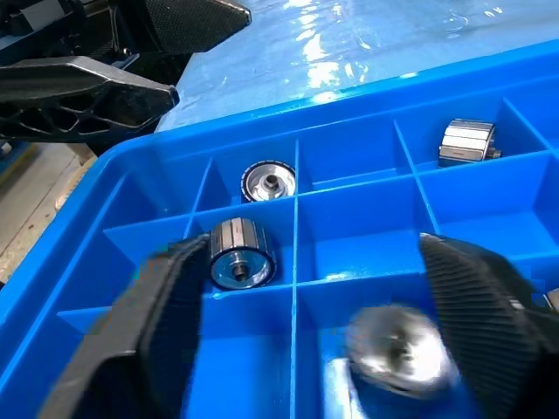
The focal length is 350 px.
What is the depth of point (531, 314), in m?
0.062
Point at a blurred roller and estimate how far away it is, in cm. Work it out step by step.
Position in the image: (396, 354)
Edges: (388, 390), (415, 309)
Size in the image = √((415 - 388)² + (390 - 309)²) = 85 px
Physical size ≈ 2.7 cm
Depth = focal length × physical size / size in the image = 350 × 2.7 / 85 = 11.1 cm
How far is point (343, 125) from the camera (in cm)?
17.4
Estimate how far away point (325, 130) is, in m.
0.176
